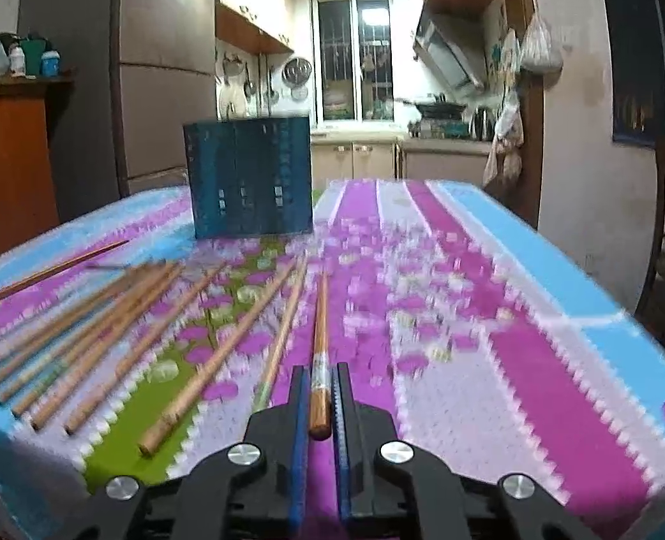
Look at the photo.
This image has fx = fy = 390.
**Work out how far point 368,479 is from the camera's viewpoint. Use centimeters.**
The camera is 7.1 cm from point 368,479.

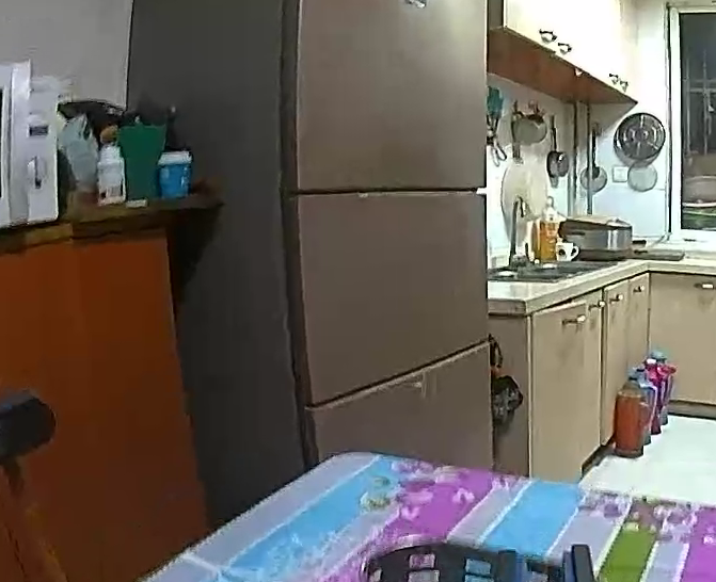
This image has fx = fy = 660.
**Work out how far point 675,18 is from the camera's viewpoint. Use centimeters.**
The camera is 319.3 cm from point 675,18.

